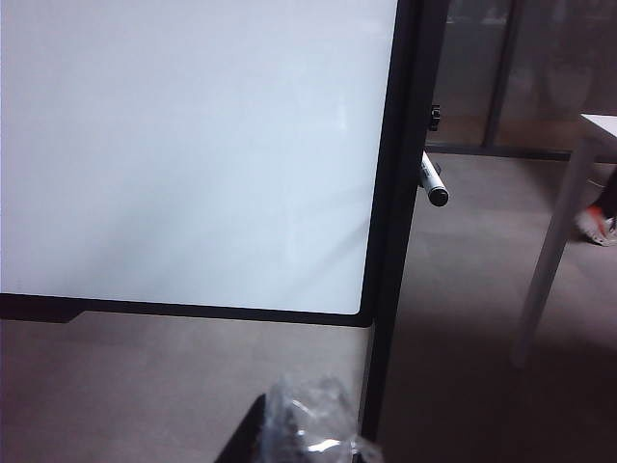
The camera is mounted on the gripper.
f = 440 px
Estimate, in the real 3D scene, the distance from point x=554, y=148 to point x=189, y=369.
2.74 m.
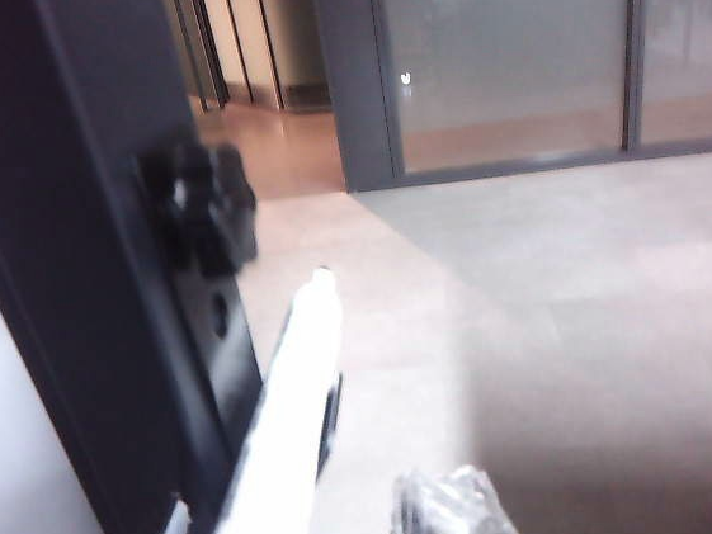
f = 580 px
Estimate, in the real 3D scene, the distance from point x=125, y=199 to point x=164, y=299.
0.02 m.
